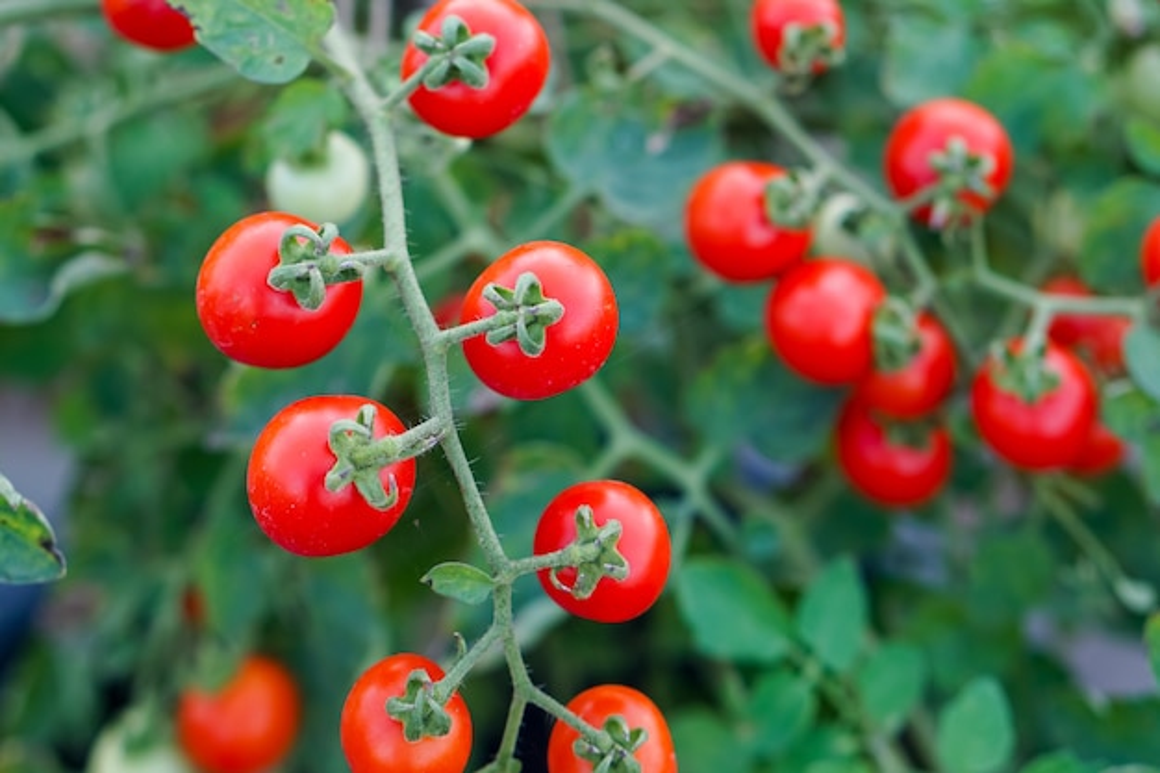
Q: How much is the width of the tomato calyx at x=375, y=455, in centimetres?
A: That'd be about 1.5 cm.
Q: To pick up the serrated leaf at x=731, y=612, how wide is it across, in centimetres?
A: I'd put it at 2.1 cm.
Q: will need to grip the ripe red tomato at x=304, y=477, how wide is it
In centimetres, please.
A: About 2.6 cm, judging by the image.
Q: How much is the width of the unripe green tomato at x=323, y=182, in centimetres?
A: Looks like 2.2 cm.
Q: I need to know which is nearer the camera, the ripe red tomato at x=304, y=477 or the serrated leaf at x=731, y=612.
A: It's the ripe red tomato.
Q: Can you tell how far the tomato calyx at x=375, y=455 is from the camera, in centimetres?
A: It's about 28.4 cm away.
